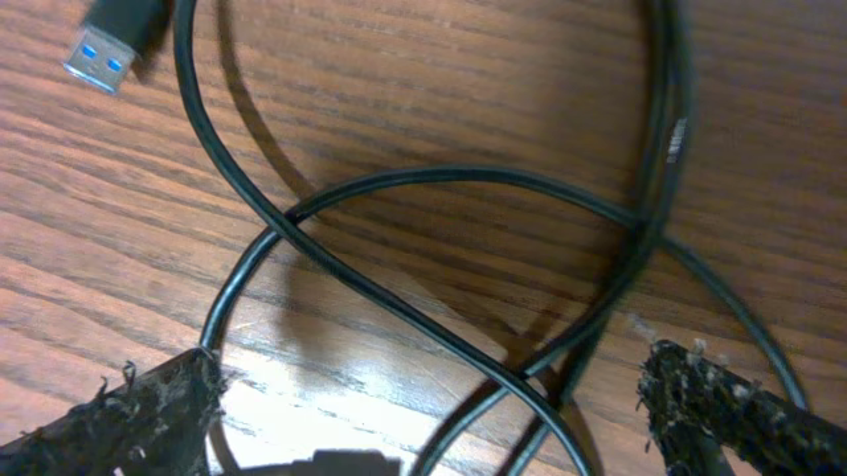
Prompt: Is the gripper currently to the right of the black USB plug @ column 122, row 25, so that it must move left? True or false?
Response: True.

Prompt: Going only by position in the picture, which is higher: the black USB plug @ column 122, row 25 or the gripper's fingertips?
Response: The black USB plug @ column 122, row 25.

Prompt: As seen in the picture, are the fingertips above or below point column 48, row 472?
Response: Above.

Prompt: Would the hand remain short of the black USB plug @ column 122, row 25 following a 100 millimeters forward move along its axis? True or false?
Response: False.

